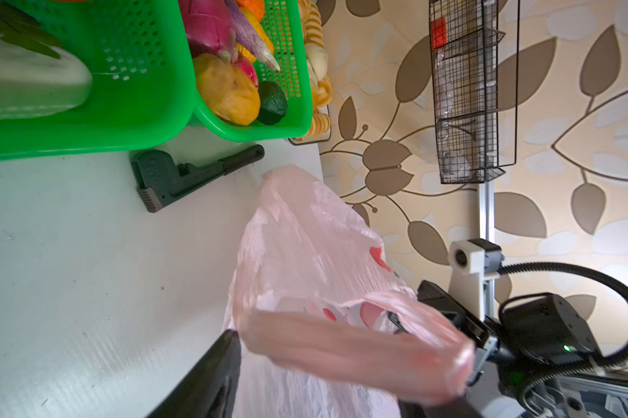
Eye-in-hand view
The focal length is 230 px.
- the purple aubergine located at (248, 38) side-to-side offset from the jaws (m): left: 0.088
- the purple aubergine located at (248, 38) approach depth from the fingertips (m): 0.319
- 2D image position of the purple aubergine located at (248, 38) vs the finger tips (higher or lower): higher
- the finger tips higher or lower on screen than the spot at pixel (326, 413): higher
